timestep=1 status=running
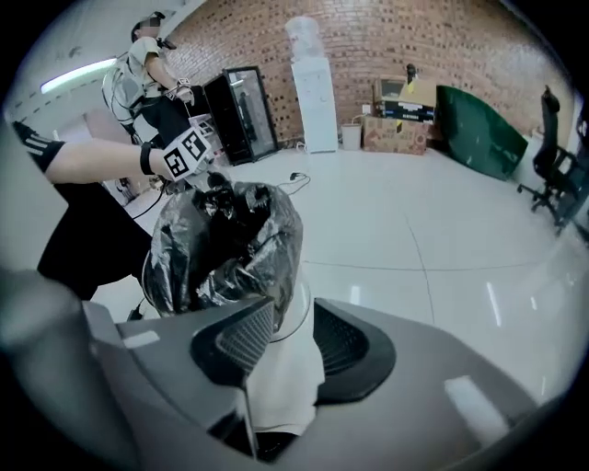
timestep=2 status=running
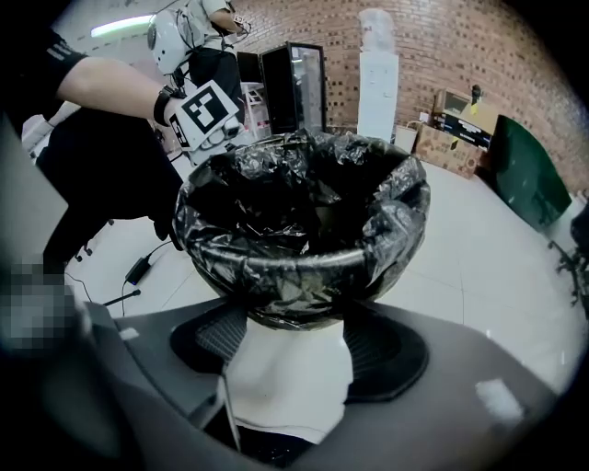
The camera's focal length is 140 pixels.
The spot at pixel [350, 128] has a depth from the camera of 52.4 inches.
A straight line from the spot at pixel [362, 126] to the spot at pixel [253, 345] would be 61.4 inches long.
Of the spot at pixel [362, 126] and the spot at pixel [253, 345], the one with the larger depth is the spot at pixel [362, 126].
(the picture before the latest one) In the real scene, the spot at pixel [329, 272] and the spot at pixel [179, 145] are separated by 19.0 inches, point to point.
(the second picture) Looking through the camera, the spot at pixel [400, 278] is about 12.3 inches away.
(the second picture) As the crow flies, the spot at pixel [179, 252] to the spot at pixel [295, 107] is 63.4 inches.
